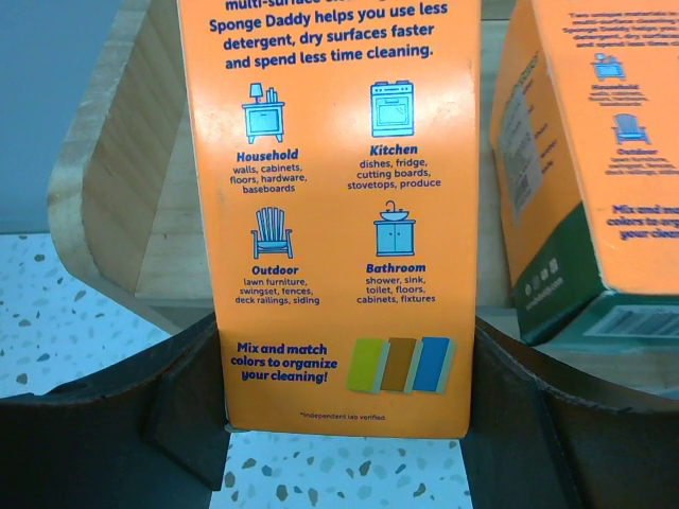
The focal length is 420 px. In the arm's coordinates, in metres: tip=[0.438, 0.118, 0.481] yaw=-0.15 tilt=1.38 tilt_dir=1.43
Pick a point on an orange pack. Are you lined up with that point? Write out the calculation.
Orange pack: pixel (333, 108)
Where the gripper would land if lowered straight down: (344, 311)
Gap right in the image ~ 0.001 m
Gap up in the image ~ 0.024 m
Image right, in the arm's axes = (cos(yaw), sin(yaw)) = (cos(-0.15), sin(-0.15)) = (0.989, -0.149)
Image up, in the arm's axes = (-sin(yaw), cos(yaw)) = (0.149, 0.989)
Move = gap right * image right + gap up * image up = 0.001 * (0.989, -0.149) + 0.024 * (0.149, 0.989) = (0.005, 0.024) m
New position = tip + move = (0.438, 0.118) + (0.005, 0.024) = (0.443, 0.142) m
Distance to move = sqrt(0.005**2 + 0.024**2) = 0.025 m
Lined up (within 0.02 m)? 0.025 >= 0.02, so no
